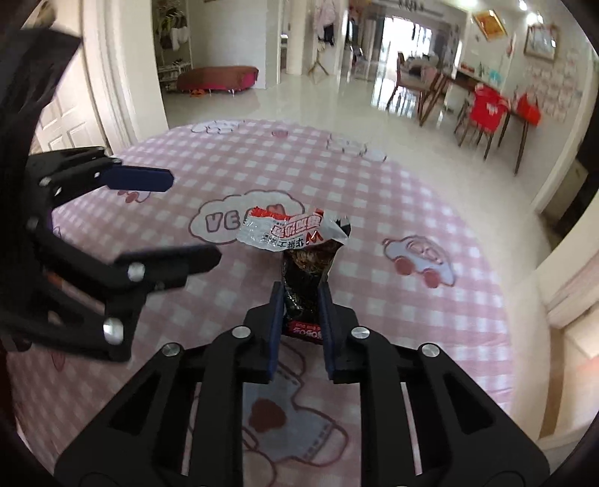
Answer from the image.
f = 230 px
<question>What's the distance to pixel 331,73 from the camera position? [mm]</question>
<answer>About 3361 mm.</answer>
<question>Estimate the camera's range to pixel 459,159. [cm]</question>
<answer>It's roughly 174.5 cm from the lens.</answer>
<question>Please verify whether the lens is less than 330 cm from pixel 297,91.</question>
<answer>yes</answer>
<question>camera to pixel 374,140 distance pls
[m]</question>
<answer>Its depth is about 1.755 m.</answer>
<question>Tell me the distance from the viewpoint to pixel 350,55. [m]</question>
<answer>3.402 m.</answer>
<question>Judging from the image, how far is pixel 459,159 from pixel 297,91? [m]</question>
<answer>It comes to 2.076 m.</answer>
